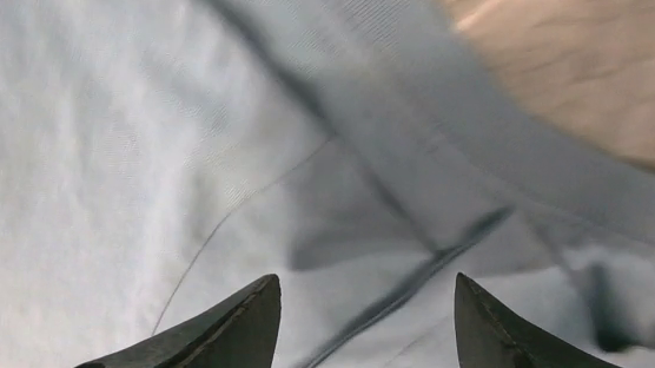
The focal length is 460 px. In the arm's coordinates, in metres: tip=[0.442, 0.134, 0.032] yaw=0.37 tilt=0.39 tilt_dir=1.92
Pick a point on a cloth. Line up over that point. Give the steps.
Cloth: pixel (222, 118)
Going straight down, the gripper lands at: (367, 254)
Gap right in the picture ≈ -0.041 m
Gap up in the picture ≈ 0.052 m
Picture right, in the arm's axes = (cos(yaw), sin(yaw)) = (cos(0.37), sin(0.37)) = (0.932, 0.362)
Picture up, in the arm's axes = (-sin(yaw), cos(yaw)) = (-0.362, 0.932)
Move = gap right × picture right + gap up × picture up = -0.041 × (0.932, 0.362) + 0.052 × (-0.362, 0.932) = (-0.057, 0.034) m
Target = tip + move = (0.442, 0.134) + (-0.057, 0.034) = (0.385, 0.168) m
Distance to move = √((-0.057)² + 0.034²) = 0.066 m
Lined up before the move (within 0.02 m)? 0.066 ≥ 0.02, so no
